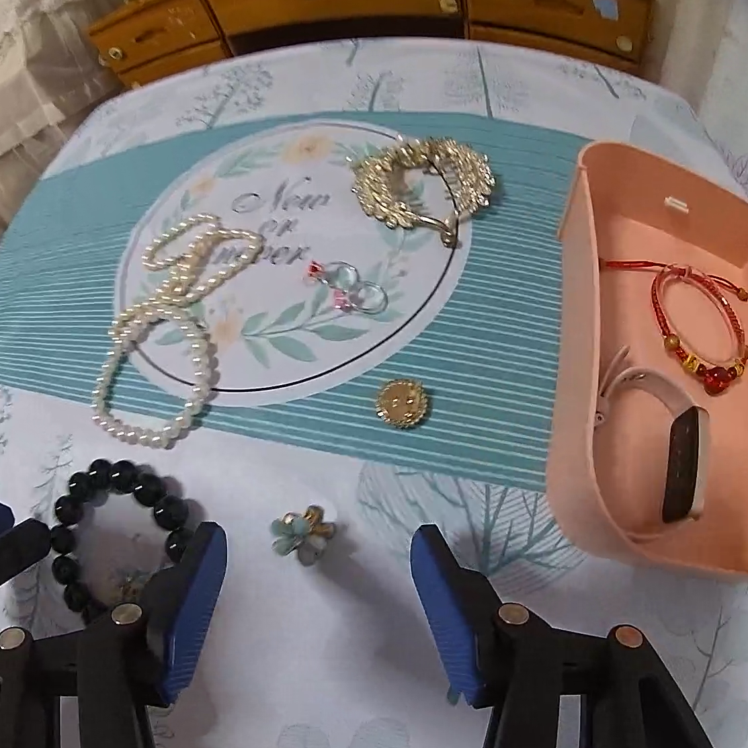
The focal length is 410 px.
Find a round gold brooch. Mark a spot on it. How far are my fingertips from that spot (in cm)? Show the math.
Where the fingertips would meet: pixel (319, 548), depth ≈ 12.9 cm
Round gold brooch: pixel (400, 400), depth ≈ 15.4 cm
Ahead = object depth - fingertip depth = 15.4 - 12.9 = 2.5 cm
Right of the fingertips ≈ 3.1 cm
Down from the fingertips ≈ -4.9 cm
Distance = √(ahead² + right² + down²) = √(2.5² + 3.1² + (-4.9)²) = 6.3 cm
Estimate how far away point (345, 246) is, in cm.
18.5
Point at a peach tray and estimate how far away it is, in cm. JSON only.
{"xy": [632, 203], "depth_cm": 13.9}
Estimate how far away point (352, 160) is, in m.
0.20
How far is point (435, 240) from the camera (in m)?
0.17
